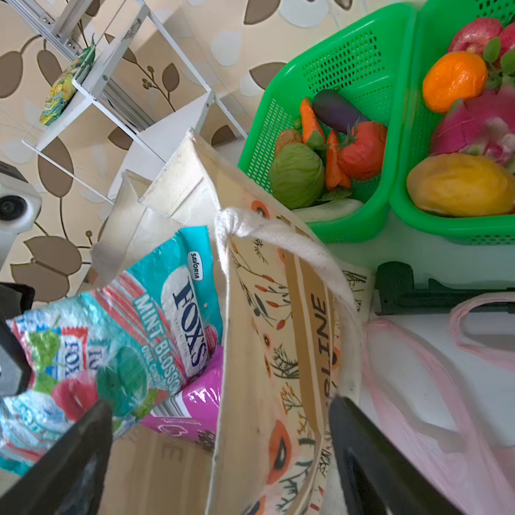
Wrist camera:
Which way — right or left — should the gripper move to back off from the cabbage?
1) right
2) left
2
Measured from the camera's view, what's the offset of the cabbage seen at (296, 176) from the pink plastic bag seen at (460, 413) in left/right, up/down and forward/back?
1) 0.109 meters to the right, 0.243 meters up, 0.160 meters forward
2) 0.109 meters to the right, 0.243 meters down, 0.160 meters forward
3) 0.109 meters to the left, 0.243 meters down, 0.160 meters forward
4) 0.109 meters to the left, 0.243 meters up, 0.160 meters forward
4
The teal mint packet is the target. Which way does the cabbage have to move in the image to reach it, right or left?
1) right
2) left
2
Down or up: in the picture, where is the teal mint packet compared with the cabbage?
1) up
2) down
2
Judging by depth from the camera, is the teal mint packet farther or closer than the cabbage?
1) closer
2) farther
1
